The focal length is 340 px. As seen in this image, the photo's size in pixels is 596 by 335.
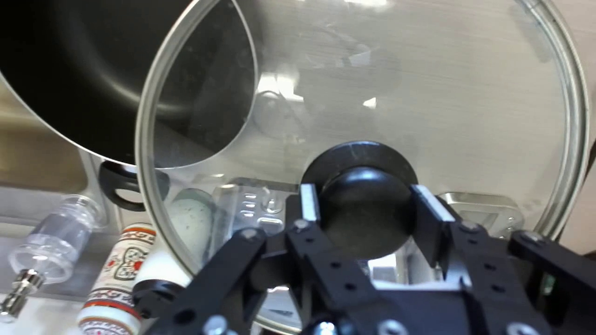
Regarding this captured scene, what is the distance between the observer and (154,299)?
1.467ft

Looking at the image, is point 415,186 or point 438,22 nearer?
point 415,186

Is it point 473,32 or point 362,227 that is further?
point 473,32

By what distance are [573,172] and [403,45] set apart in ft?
0.816

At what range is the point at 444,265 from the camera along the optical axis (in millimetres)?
128

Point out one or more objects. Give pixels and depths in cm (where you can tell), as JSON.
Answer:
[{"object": "clear bottle", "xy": [56, 242]}, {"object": "lid", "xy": [442, 102], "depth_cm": 44.1}, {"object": "pot", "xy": [83, 92], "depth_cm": 40.5}]

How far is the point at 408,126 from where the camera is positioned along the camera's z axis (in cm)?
46.4

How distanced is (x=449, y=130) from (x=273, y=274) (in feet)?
1.370

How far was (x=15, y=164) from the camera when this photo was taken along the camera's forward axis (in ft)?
1.770

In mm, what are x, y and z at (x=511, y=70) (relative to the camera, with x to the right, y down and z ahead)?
(256, -119, 413)

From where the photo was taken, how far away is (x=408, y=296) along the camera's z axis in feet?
0.307

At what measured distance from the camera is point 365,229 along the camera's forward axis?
6.11 inches

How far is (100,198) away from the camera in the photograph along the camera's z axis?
58.2 cm

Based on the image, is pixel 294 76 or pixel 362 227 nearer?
pixel 362 227

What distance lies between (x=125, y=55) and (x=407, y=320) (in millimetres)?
446

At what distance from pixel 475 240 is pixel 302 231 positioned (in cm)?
5.8

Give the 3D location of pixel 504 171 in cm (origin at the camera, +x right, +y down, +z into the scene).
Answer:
(30.1, 0.4, 50.1)

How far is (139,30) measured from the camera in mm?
398
